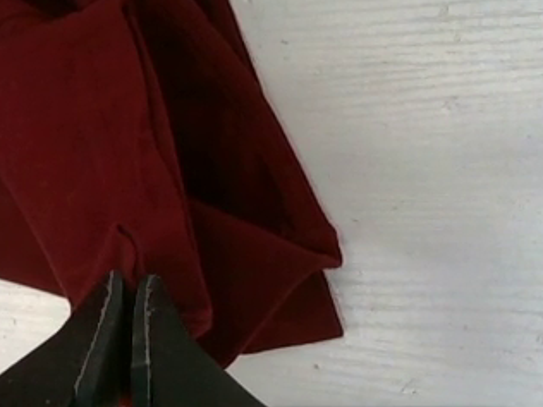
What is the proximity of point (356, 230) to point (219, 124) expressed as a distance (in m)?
0.064

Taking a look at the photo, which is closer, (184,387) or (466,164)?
(184,387)

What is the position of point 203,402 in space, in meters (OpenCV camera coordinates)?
(-0.008, 0.024, 0.079)

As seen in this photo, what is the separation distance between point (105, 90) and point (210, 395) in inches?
6.70

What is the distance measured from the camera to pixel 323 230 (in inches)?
9.90

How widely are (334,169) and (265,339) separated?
0.228ft

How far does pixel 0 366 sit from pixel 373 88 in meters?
0.212

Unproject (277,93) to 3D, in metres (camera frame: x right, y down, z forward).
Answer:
(0.001, -0.041, 0.253)

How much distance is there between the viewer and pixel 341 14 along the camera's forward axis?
243mm

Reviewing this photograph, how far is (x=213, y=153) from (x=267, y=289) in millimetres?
55

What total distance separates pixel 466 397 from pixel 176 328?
0.169 meters

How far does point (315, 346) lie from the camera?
0.857 feet

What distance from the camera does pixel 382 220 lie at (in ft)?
0.815

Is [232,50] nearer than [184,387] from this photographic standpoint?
No

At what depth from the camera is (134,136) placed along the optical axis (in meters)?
0.229

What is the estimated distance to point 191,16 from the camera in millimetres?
250

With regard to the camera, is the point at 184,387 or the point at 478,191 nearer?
the point at 184,387

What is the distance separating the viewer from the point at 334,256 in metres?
0.251

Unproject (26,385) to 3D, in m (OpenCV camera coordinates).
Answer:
(-0.031, 0.023, 0.081)

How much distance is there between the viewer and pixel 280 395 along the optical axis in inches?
10.53

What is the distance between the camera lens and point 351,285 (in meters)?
0.254
